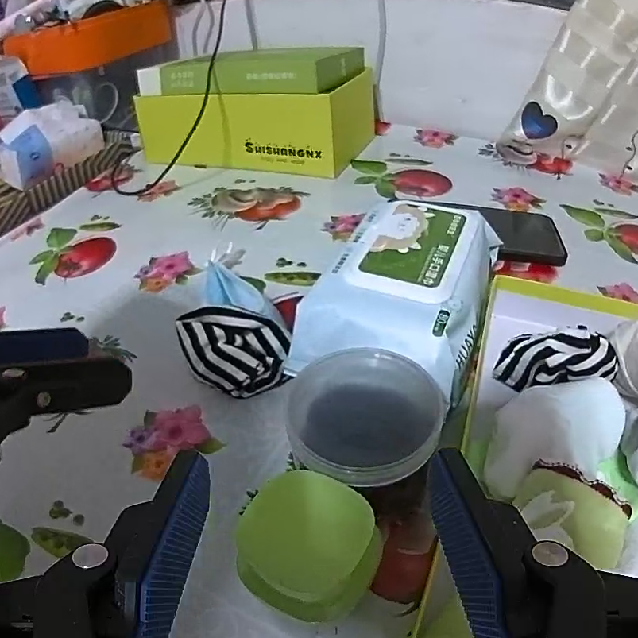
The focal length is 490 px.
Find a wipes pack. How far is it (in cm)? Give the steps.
Position in the image: (406, 289)
Opposite edges: (320, 279), (481, 313)
Apparent span = sqrt((481 - 320)^2 + (313 - 279)^2) = 165 px
True span ≈ 9.6 cm
Depth = focal length * true span / apparent span = 490 * 9.6 / 165 = 28.5 cm
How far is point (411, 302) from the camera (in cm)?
25.7
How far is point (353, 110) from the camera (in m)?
0.515
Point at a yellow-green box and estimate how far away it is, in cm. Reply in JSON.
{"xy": [309, 135], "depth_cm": 48.8}
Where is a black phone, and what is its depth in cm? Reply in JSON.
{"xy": [530, 235], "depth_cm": 39.6}
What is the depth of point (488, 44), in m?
0.490
